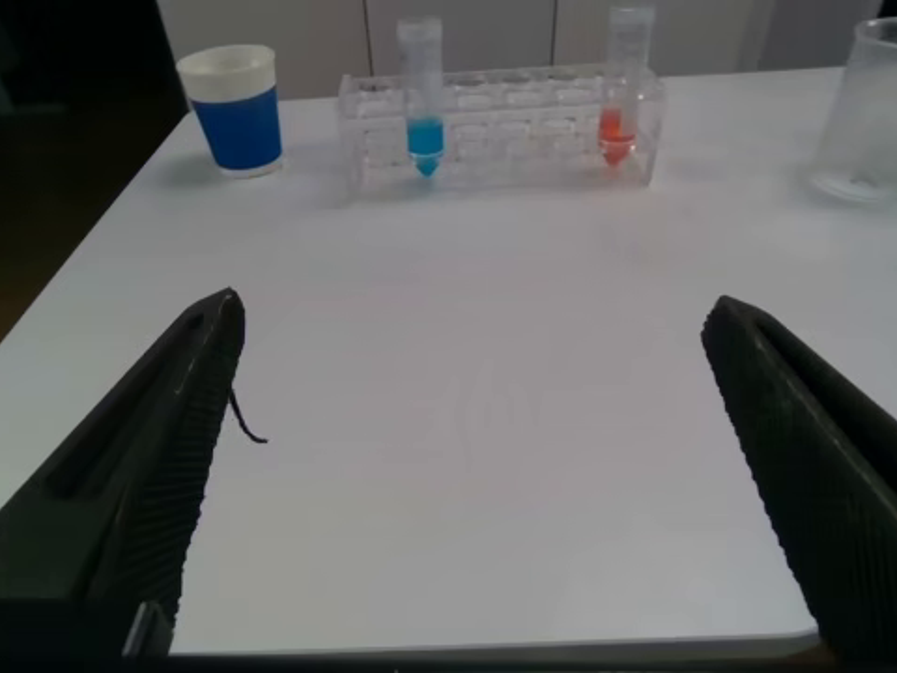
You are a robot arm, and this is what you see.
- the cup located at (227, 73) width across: 6.4 cm
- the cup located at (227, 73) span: 10.5 cm
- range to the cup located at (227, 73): 45.4 cm
